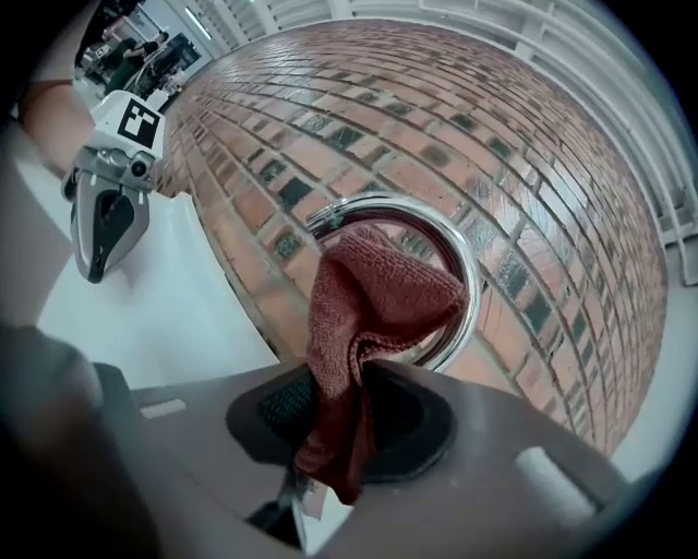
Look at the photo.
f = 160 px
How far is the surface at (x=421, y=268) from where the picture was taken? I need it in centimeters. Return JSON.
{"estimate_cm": 7.2}

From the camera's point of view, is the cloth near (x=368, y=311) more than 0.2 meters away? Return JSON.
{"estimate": false}

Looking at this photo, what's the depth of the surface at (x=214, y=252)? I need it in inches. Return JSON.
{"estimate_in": 9.5}

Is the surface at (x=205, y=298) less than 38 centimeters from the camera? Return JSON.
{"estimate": true}

